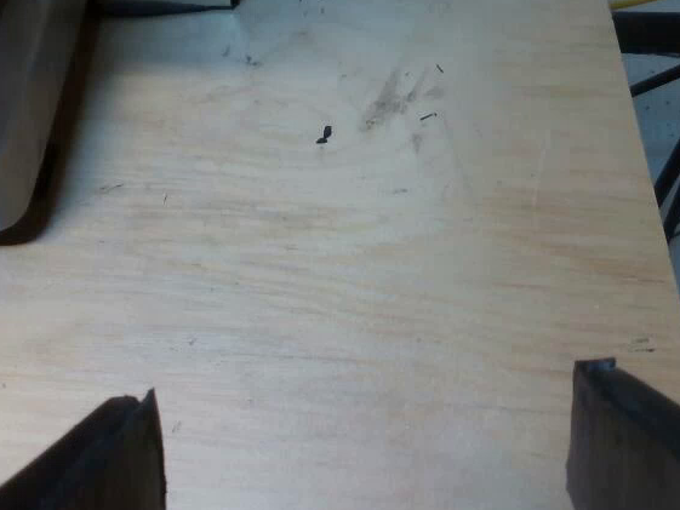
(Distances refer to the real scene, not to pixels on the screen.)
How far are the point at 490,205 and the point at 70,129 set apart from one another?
21.7 centimetres

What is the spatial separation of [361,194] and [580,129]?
0.396ft

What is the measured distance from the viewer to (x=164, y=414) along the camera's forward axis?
0.30m

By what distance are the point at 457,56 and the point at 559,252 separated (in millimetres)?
136

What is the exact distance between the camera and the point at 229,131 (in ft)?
1.27

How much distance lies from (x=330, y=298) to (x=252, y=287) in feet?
0.12

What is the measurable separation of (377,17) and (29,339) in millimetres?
258

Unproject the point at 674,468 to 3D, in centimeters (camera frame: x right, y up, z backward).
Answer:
(3.7, -2.4, -8.2)

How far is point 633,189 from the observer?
1.192 ft

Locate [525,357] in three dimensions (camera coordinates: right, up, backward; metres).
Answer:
(0.079, -0.044, -0.313)

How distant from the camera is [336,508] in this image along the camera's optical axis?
280 millimetres

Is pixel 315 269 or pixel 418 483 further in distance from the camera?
pixel 315 269

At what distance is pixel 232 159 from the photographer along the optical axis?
375 mm

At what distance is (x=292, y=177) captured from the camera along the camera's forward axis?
36.9 centimetres

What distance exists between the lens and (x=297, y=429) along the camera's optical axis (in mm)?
297

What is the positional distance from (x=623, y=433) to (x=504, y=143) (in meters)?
0.30

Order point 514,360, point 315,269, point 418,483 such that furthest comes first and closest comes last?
point 315,269 → point 514,360 → point 418,483

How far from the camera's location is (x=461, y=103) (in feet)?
1.30

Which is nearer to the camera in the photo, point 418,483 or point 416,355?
point 418,483

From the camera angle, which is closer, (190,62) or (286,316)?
(286,316)

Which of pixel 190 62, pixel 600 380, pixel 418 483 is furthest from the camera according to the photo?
pixel 190 62

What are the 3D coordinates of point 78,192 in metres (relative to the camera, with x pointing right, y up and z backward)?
(-0.127, 0.031, -0.365)

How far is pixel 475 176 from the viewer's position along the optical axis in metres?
0.37
